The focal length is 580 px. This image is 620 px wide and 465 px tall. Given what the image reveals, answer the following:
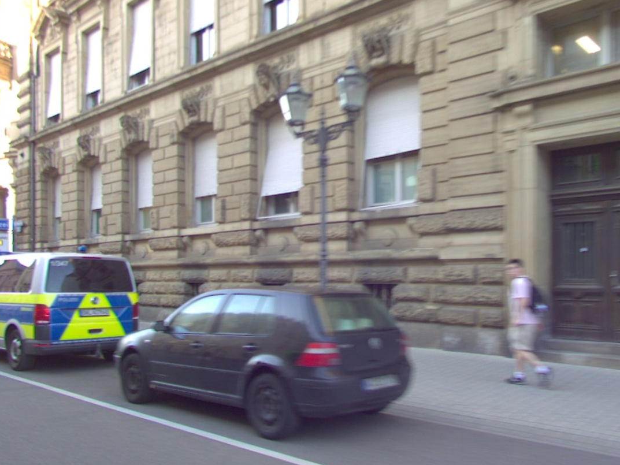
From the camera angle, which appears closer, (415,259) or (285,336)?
(285,336)

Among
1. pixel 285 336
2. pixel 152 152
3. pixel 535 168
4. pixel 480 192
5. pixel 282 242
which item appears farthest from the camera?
pixel 152 152

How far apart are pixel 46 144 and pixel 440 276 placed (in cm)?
2051

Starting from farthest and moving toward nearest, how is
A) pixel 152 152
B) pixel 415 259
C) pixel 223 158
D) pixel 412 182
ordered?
pixel 152 152 > pixel 223 158 > pixel 412 182 > pixel 415 259

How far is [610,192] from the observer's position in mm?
9377

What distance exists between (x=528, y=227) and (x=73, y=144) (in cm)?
1935

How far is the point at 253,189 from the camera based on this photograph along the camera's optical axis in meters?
15.9

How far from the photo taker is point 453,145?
11107 millimetres

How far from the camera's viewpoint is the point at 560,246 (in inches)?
394

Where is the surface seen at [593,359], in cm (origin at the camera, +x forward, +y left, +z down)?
(875, -451, 195)

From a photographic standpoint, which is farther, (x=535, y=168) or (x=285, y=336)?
(x=535, y=168)

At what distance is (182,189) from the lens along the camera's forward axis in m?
18.5

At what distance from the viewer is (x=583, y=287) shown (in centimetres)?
963

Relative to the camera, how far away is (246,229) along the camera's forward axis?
622 inches

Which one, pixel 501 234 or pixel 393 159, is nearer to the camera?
pixel 501 234

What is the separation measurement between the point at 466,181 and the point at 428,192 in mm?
998

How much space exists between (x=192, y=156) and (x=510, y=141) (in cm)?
1118

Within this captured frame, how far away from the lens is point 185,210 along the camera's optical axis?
18.4 meters

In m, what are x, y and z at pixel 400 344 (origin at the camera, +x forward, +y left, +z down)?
(5.81, -0.93, 1.12)

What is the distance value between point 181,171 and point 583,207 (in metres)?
12.5

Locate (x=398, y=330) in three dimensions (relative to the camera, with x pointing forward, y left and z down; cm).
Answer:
(591, -92, 99)

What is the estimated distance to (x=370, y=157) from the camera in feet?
44.2

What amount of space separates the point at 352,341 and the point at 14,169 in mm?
28812
